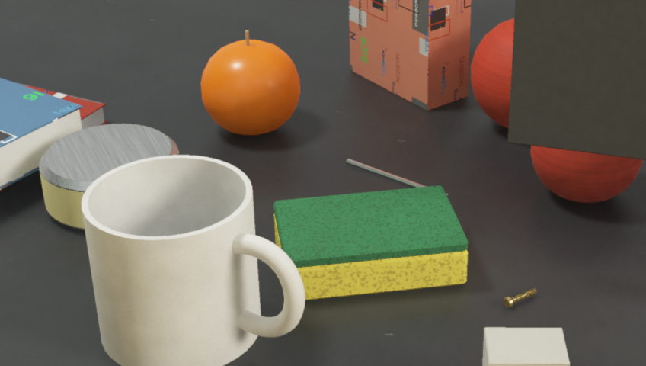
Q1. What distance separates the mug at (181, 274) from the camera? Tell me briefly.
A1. Roughly 0.559 m from the viewpoint.

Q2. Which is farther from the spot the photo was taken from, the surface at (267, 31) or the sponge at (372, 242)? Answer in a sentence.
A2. The surface at (267, 31) lies farther out.

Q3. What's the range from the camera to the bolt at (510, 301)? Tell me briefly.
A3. Close to 0.627 m.

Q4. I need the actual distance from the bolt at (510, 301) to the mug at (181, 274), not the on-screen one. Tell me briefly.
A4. Around 0.181 m.

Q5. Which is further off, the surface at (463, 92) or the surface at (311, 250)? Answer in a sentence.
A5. The surface at (463, 92) sits farther back.

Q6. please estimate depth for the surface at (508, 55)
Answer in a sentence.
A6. I'd estimate 0.768 m.

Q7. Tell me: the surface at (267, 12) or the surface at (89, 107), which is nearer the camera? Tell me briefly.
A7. The surface at (89, 107), by the look of it.

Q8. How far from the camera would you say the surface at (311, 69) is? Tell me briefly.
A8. Roughly 0.913 m from the viewpoint.

